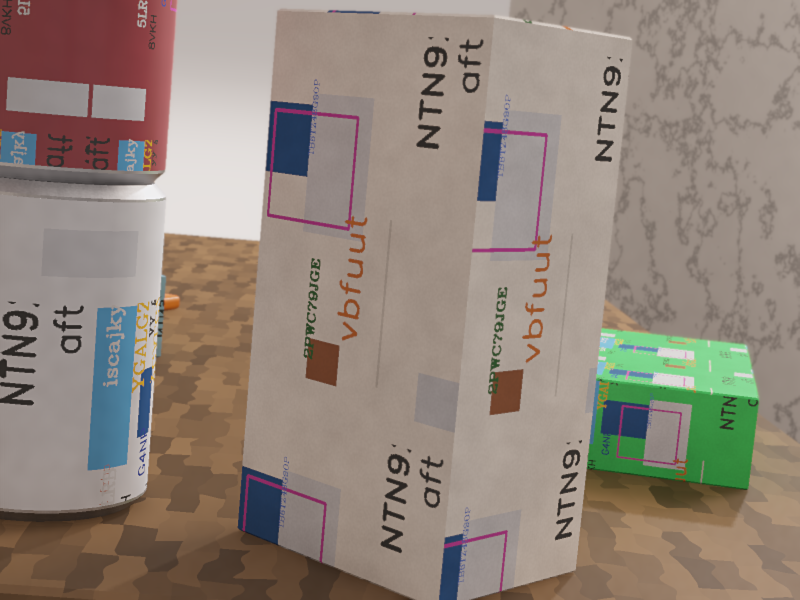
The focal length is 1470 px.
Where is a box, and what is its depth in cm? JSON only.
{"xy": [431, 295], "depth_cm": 42.2}
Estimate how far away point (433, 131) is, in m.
0.420
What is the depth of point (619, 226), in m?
5.186
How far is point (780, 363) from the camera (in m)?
4.408
